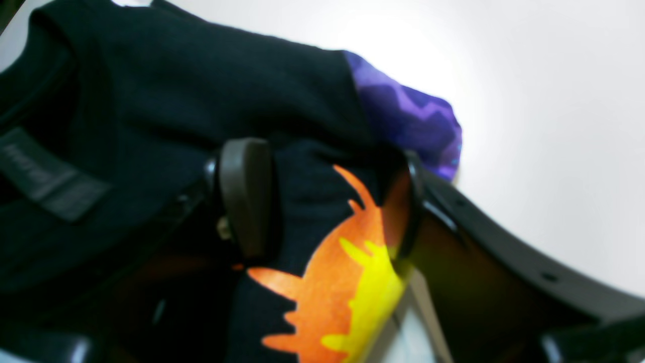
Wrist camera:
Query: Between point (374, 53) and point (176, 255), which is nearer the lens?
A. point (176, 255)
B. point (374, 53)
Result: A
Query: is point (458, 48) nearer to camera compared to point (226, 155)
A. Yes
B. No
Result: B
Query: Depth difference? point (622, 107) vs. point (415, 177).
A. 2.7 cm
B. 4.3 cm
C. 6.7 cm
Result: A
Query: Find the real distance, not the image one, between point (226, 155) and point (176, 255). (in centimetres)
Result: 3.1 cm
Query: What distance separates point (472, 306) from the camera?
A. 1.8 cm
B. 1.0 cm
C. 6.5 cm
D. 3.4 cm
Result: C
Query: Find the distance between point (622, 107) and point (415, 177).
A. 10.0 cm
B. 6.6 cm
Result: A
